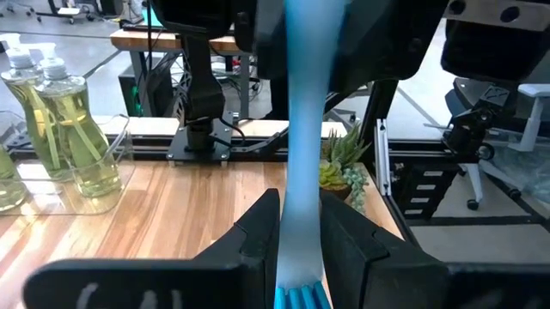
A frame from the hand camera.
> In terms of distance to the camera, which is greater: the surface at x=170, y=220 or the surface at x=131, y=164?
surface at x=131, y=164
